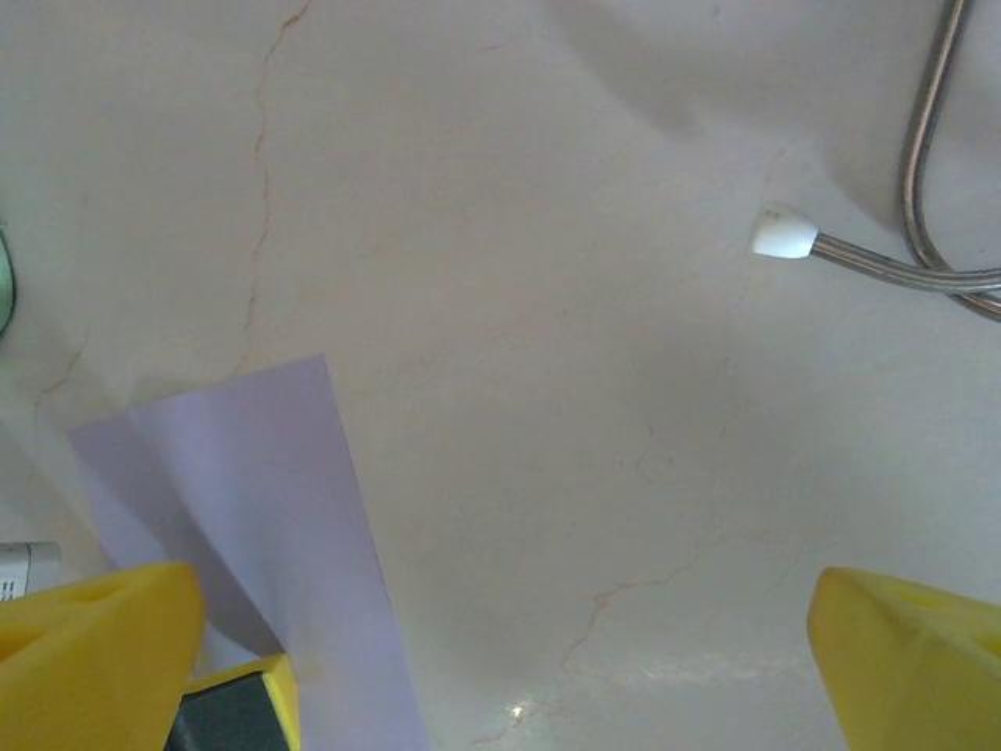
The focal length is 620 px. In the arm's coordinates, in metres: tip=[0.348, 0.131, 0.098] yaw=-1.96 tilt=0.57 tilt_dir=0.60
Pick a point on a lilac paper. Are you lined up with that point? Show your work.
Lilac paper: at (227, 477)
Where the gripper would land: (654, 454)
Error right in the picture ≈ -0.180 m
Error up in the picture ≈ -0.037 m
Picture right, in the arm's axes = (cos(yaw), sin(yaw)) = (cos(-1.96), sin(-1.96)) = (-0.379, -0.925)
Picture up, in the arm's axes = (-sin(yaw), cos(yaw)) = (0.925, -0.379)
Move = error right * picture right + error up * picture up = -0.180 * (-0.379, -0.925) + (-0.037) * (0.925, -0.379) = (0.034, 0.181) m
Goal = tip + move = (0.348, 0.131) + (0.034, 0.181) = (0.382, 0.312) m
Distance to move = sqrt(0.034^2 + 0.181^2) = 0.184 m
Lined up (within 0.02 m)? 0.184 >= 0.02, so no
